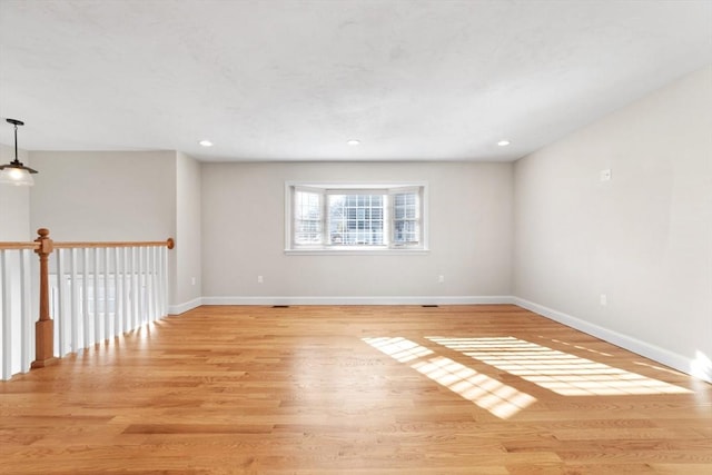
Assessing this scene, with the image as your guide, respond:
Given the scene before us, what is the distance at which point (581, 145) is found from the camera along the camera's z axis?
378cm

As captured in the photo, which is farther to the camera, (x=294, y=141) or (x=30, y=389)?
(x=294, y=141)

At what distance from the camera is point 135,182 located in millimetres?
4699

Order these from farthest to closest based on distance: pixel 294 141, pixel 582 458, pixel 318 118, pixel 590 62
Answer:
pixel 294 141 > pixel 318 118 > pixel 590 62 > pixel 582 458

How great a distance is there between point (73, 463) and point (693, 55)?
14.5 feet

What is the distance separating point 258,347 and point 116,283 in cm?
187

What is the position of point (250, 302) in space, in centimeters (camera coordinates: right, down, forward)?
(-173, 106, 529)

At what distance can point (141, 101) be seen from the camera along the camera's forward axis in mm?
3000

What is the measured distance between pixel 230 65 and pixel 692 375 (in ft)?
13.9

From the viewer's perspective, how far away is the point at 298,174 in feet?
17.5

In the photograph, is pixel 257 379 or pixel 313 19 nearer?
pixel 313 19

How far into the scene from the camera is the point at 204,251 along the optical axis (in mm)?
5312

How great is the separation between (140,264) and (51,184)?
84.6 inches

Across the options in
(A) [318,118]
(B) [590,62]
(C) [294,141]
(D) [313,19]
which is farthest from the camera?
(C) [294,141]

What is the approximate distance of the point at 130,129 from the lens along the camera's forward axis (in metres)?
3.75

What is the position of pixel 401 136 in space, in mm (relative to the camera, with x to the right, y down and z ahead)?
(559, -1256, 3994)

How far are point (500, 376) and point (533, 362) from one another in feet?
1.70

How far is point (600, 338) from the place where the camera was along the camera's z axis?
11.2 ft

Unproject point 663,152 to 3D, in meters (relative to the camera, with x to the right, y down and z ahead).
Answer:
(2.65, -0.73, 2.77)

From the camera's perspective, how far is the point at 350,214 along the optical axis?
563cm

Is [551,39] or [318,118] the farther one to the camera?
[318,118]

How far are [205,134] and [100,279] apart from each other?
2.63 metres

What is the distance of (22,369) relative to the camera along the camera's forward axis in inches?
98.4
